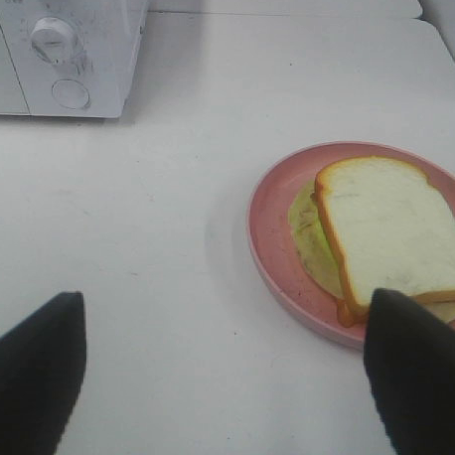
[request] How wide must the gripper open to fit around the round button, in millimetres? Answer in JSON.
[reply] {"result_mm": 35}
[request] Farther one, the round button or the sandwich? Answer in JSON.
[reply] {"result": "round button"}
[request] Between the pink plate @ (271, 251) and the sandwich @ (400, 231), how far is it, in millimetres? Answer in JSON.
[reply] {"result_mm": 103}
[request] In this picture, how far from the camera is the pink plate, in millimetres? Answer in JSON.
[reply] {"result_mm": 416}
